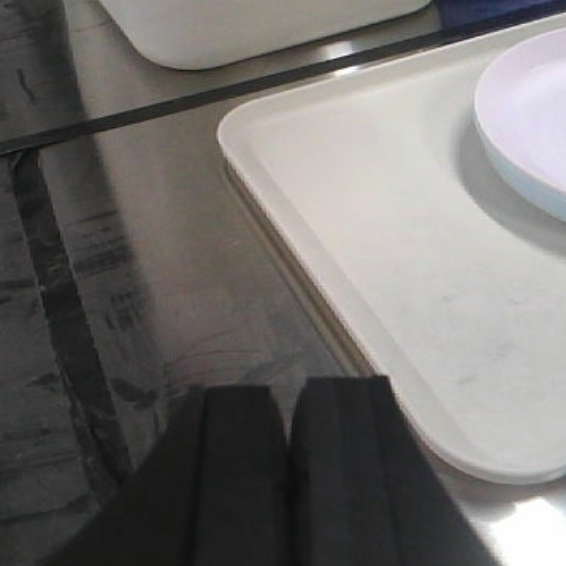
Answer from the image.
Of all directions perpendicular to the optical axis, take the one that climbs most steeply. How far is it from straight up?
~44 deg
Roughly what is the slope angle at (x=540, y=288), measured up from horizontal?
~1 deg
